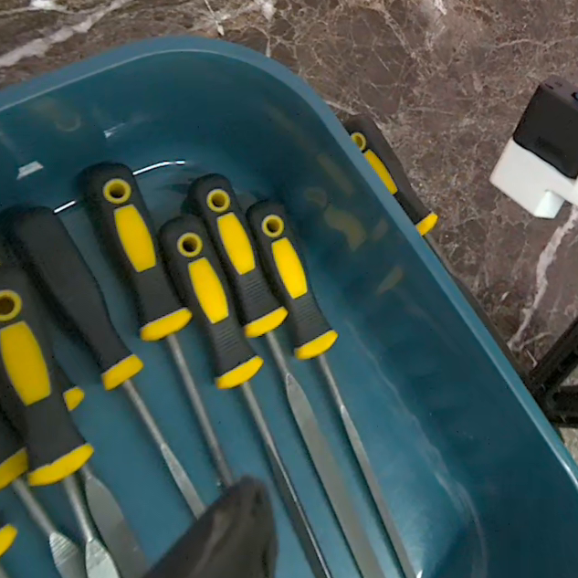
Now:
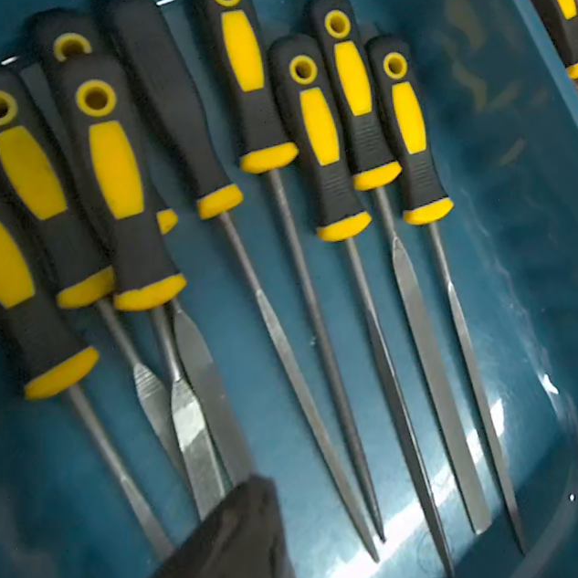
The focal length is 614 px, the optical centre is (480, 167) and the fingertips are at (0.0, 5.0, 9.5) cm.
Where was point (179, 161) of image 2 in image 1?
[84, 342]
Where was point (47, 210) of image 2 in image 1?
out of view
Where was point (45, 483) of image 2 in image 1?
out of view
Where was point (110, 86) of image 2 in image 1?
[15, 293]
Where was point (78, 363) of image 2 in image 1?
out of view
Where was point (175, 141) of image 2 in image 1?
[78, 326]
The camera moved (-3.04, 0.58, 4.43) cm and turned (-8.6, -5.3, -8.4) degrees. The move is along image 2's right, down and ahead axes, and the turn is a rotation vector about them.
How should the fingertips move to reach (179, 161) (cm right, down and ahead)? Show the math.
In image 1: (84, 342)
Lens distortion: small, but non-square pixels can throw off triangulation
Depth ≈ 17.5 cm
Right of the camera = (x - centre x) × depth / focal length = (179 - 480) × 17.5 / 614 = -8.6 cm
Down from the camera = (y - centre y) × depth / focal length = (161 - 167) × 17.5 / 614 = -0.2 cm
Offset = (right, down, depth) - fingertips = (-8.6, -0.2, 17.5) - (0.0, 5.0, 9.5) = (-8.6, -5.2, 8.0) cm
Would the fingertips close on that exact spot? no
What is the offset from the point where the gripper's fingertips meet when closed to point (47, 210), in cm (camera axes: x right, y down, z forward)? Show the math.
In image 1: out of view, so can't triangulate
Depth ≈ 15.4 cm
Right of the camera = (x - centre x) × depth / focal length = (47 - 480) × 15.4 / 614 = -10.9 cm
Down from the camera = (y - centre y) × depth / focal length = (210 - 167) × 15.4 / 614 = 1.1 cm
Offset = (right, down, depth) - fingertips = (-10.9, 1.1, 15.4) - (0.0, 5.0, 9.5) = (-10.9, -3.9, 5.9) cm
Would the fingertips close on that exact spot? no
